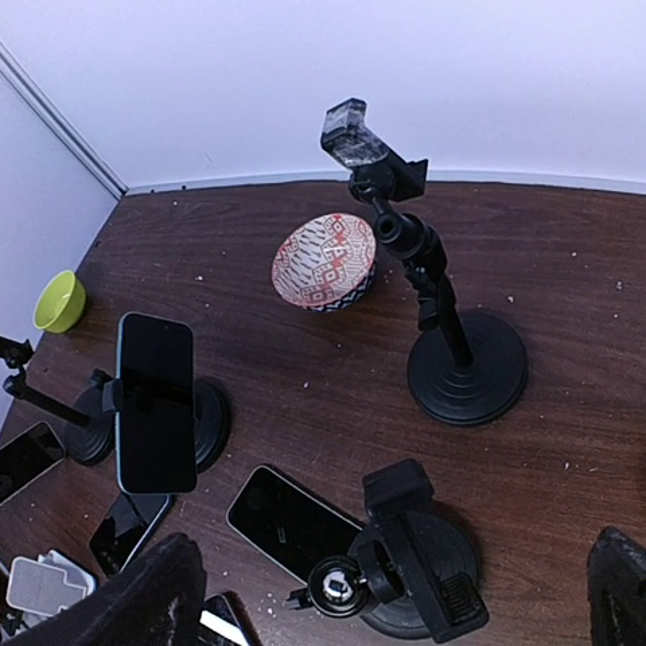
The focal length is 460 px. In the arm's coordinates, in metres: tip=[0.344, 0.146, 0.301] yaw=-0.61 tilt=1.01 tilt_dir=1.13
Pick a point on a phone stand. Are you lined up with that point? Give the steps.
Phone stand: pixel (408, 575)
Going straight down, the gripper lands at: (455, 569)
Error right in the picture ≈ -0.015 m
Error up in the picture ≈ -0.002 m
Picture right, in the arm's axes = (cos(yaw), sin(yaw)) = (cos(-0.61), sin(-0.61)) = (0.820, -0.573)
Picture up, in the arm's axes = (-sin(yaw), cos(yaw)) = (0.573, 0.820)
Move = error right · picture right + error up · picture up = -0.015 · (0.820, -0.573) + (-0.002) · (0.573, 0.820) = (-0.013, 0.007) m
New position = tip + move = (0.344, 0.146) + (-0.013, 0.007) = (0.331, 0.153) m
Distance to move = √((-0.013)² + 0.007²) = 0.015 m
Lined up (within 0.02 m)? 0.015 < 0.02, so yes
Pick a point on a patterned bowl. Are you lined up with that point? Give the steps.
Patterned bowl: pixel (323, 265)
Going straight down, the gripper lands at: (455, 569)
Error right in the picture ≈ -0.151 m
Error up in the picture ≈ 0.329 m
Picture right, in the arm's axes = (cos(yaw), sin(yaw)) = (cos(-0.61), sin(-0.61)) = (0.820, -0.573)
Picture up, in the arm's axes = (-sin(yaw), cos(yaw)) = (0.573, 0.820)
Move = error right · picture right + error up · picture up = -0.151 · (0.820, -0.573) + 0.329 · (0.573, 0.820) = (0.065, 0.356) m
New position = tip + move = (0.344, 0.146) + (0.065, 0.356) = (0.409, 0.502) m
Distance to move = √(0.065² + 0.356²) = 0.362 m
Lined up (within 0.02 m)? 0.362 ≥ 0.02, so no
